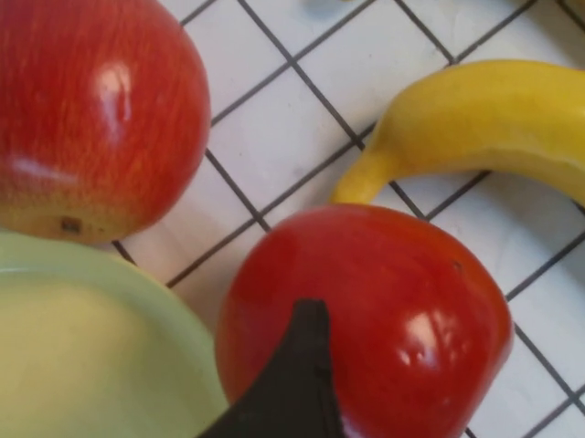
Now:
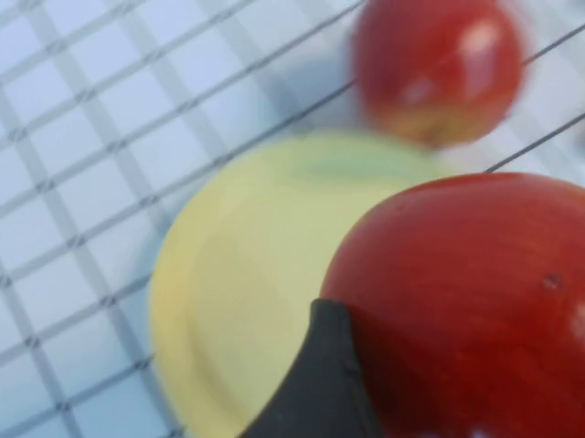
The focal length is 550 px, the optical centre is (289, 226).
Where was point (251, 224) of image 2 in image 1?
out of view
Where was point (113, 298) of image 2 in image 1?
out of view
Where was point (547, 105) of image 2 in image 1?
[251, 160]
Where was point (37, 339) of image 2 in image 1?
out of view
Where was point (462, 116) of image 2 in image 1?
[67, 219]
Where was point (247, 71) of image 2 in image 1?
out of view
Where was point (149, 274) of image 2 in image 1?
out of view
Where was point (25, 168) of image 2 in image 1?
out of view
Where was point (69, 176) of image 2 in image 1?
out of view
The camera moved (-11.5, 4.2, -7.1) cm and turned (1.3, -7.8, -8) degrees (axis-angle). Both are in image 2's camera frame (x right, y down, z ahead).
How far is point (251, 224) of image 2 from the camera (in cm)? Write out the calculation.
In image 1: out of view, so can't triangulate
Depth by eye ≈ 29.3 cm
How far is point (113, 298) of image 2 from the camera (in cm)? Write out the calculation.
In image 1: out of view, so can't triangulate
Depth by eye ≈ 30.0 cm
